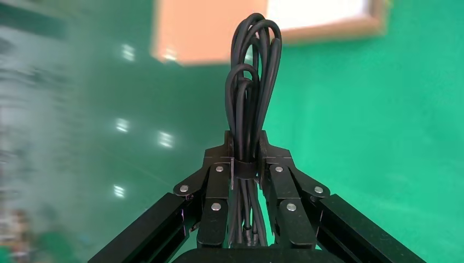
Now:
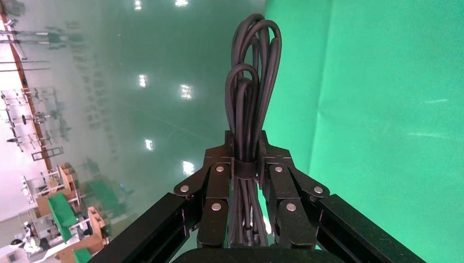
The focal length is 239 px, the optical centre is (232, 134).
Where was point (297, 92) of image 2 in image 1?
hidden
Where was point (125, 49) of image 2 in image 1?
[107, 94]
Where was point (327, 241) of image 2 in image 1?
on the gripper
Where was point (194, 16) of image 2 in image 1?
[180, 71]
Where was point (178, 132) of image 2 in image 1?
[152, 181]
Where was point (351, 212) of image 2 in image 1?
on the gripper
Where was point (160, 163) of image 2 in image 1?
[128, 213]
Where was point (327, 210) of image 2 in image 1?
on the gripper
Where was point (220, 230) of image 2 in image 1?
on the gripper
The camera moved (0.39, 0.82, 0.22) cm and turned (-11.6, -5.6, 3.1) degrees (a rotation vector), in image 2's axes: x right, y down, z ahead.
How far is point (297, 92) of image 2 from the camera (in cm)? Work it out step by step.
In image 1: hidden, so can't triangulate
Depth ≈ 38.7 cm
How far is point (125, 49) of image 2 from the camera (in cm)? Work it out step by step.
In image 1: (107, 94)
Lens distortion: small
Without the rotation = (107, 94) rotated by (11.6, 5.6, -3.1) degrees = (127, 51)
Disparity in x = 127 - 125 = 2 px, too small to triangulate
Depth ≈ 71.4 cm
